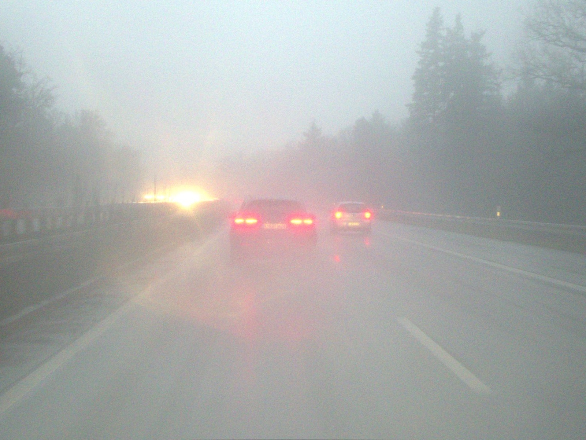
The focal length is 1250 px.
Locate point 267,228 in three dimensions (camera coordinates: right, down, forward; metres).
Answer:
(-0.50, 0.16, 25.32)

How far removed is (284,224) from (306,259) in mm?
830

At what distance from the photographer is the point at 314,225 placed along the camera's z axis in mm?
25339

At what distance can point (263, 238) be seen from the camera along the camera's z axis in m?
25.3

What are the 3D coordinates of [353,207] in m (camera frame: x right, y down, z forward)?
(2.51, -0.53, 52.40)

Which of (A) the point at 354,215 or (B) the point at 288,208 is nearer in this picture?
(B) the point at 288,208

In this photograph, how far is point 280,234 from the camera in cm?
2531

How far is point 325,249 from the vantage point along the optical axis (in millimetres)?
25375

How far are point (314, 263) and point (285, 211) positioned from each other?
3.95 feet

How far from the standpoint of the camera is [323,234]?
2531 cm

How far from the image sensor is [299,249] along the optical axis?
2529 cm

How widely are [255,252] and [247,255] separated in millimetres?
194

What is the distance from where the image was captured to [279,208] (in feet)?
83.5

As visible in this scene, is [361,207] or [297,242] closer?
[297,242]

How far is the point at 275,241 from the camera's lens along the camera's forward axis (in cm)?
2530

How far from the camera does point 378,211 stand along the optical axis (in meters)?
52.2

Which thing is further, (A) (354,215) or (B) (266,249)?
(A) (354,215)

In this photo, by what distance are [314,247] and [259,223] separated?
1219mm

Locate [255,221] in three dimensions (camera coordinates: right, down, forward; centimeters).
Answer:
(-76, 3, 2532)

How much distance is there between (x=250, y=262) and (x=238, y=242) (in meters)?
0.48

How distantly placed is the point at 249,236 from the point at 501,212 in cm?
2961
